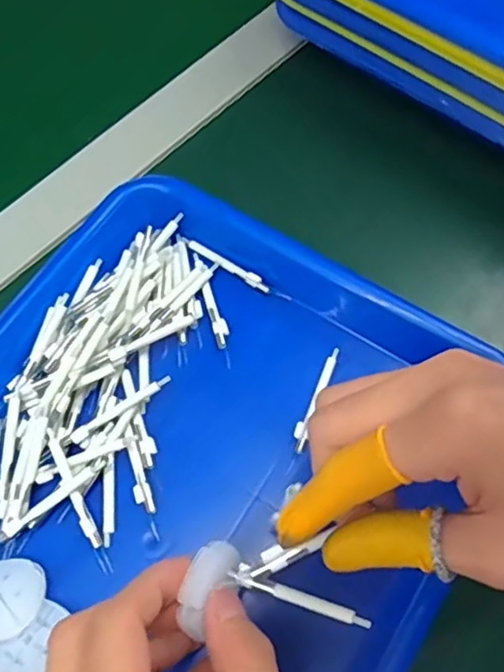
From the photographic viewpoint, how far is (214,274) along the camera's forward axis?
1.139ft

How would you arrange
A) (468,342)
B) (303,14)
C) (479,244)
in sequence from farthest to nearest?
(479,244)
(303,14)
(468,342)

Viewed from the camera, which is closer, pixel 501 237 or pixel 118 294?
pixel 118 294

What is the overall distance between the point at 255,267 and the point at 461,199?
163mm

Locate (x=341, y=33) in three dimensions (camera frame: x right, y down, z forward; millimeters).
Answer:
(53, -177, 374)

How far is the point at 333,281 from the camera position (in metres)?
0.327

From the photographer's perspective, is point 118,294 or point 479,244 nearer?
point 118,294

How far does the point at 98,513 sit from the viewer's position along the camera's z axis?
0.962ft

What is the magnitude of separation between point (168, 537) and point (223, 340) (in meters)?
0.104

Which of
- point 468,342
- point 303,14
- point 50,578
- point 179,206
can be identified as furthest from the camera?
point 303,14

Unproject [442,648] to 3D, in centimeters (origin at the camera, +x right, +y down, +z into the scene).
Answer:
(9.8, 16.1, 30.7)

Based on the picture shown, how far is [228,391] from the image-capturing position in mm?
318

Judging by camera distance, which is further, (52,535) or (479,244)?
(479,244)

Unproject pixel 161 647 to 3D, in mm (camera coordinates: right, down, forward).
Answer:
(-34, 117, 229)

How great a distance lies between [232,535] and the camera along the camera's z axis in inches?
11.47

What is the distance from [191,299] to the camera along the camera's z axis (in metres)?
0.339

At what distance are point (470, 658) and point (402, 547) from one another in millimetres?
141

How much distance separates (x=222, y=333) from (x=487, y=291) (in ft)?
0.501

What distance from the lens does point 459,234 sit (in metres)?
0.430

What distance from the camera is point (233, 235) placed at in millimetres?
346

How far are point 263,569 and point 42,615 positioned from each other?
0.365 feet

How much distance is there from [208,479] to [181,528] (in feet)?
0.086

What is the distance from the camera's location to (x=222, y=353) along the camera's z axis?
0.326 metres
